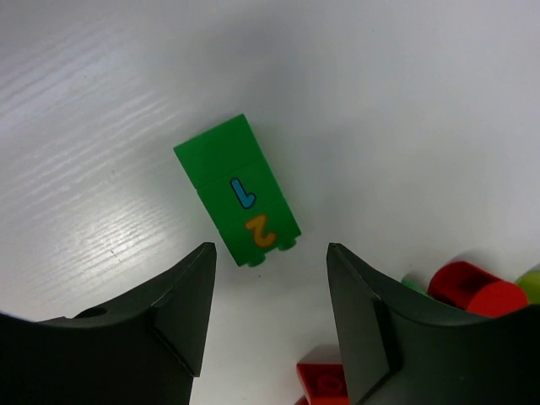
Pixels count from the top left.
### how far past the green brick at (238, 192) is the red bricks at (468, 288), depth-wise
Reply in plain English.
The depth of the red bricks at (468, 288) exceeds that of the green brick at (238, 192) by 3.6 cm.

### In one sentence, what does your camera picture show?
It shows my dark gripper fingers by a numbered green toy block on a pale surface, with other colourful toy pieces nearby.

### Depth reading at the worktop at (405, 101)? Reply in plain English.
The z-distance from the camera to the worktop at (405, 101) is 17.4 cm.

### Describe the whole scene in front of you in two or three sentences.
I'm looking at a pale, smooth surface with a green toy block assembly lying on it, marked with a blue 1 and an orange 2. My two dark gripper fingers reach in from the bottom of the view. More toy pieces, mostly red with some green, are partly visible at the lower right.

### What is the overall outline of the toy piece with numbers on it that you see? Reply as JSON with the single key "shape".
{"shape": "rectangular"}

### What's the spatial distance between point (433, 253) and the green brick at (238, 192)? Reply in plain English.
Point (433, 253) and the green brick at (238, 192) sit about 12.6 cm from each other.

